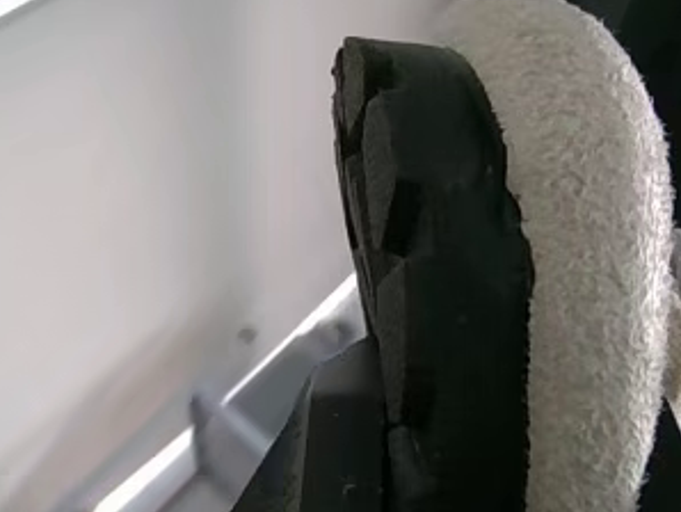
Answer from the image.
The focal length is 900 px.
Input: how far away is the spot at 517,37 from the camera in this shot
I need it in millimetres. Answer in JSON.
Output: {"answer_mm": 80}
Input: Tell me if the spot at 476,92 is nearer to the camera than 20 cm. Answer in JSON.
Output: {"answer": true}
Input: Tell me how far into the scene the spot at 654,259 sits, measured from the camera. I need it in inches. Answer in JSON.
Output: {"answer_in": 2.6}
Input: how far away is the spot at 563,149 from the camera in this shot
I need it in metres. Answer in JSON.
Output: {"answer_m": 0.071}
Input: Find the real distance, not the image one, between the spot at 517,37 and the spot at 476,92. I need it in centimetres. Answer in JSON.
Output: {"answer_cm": 0.6}
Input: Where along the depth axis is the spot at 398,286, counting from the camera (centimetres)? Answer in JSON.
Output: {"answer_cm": 7.0}
